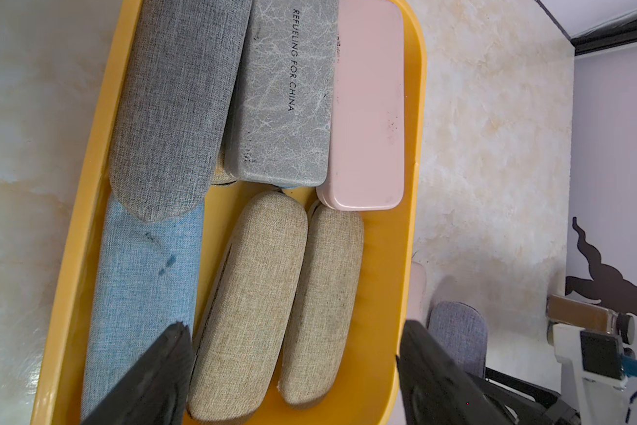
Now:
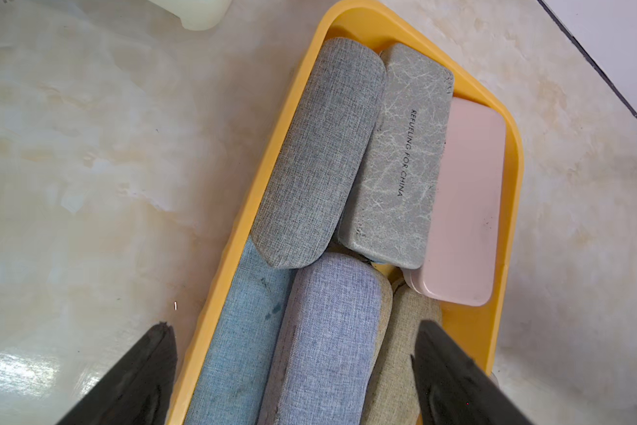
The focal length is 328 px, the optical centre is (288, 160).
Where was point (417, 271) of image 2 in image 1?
[325, 187]
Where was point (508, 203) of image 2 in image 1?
[415, 101]
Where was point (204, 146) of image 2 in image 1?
[46, 94]
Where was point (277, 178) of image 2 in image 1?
[128, 113]
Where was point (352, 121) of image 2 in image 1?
[214, 29]
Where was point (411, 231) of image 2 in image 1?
[309, 147]
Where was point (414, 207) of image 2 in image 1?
[308, 120]
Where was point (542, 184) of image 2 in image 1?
[454, 79]
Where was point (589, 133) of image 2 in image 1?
[495, 22]
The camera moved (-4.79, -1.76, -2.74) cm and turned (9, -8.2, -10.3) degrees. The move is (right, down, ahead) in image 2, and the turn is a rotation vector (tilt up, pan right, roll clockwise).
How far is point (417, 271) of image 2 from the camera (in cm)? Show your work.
In image 1: (325, 187)
Lens distortion: small
Without the rotation = (325, 187) rotated by (-9, 8.2, 10.3) degrees = (365, 252)
Parallax in x = 365 - 417 = -52 px
Pixels from centre = 365 - 288 = 77 px
Depth = (focal length * move right - pixels from centre * move ahead) / parallax = (328 * (-4.79) - 77 * (-2.74)) / (-52) = (-1571.12 - (-210.98)) / (-52) = -1360.14 / (-52) = 26.2 cm
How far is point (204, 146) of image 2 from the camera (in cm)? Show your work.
In image 1: (46, 94)
Lens distortion: small
Without the rotation = (46, 94) rotated by (-9, 8.2, 10.3) degrees = (126, 116)
Parallax in x = 126 - 204 = -78 px
Pixels from centre = 126 - 288 = -162 px
Depth = (focal length * move right - pixels from centre * move ahead) / parallax = (328 * (-4.79) - (-162) * (-2.74)) / (-78) = (-1571.12 - 443.88) / (-78) = -2015 / (-78) = 25.8 cm
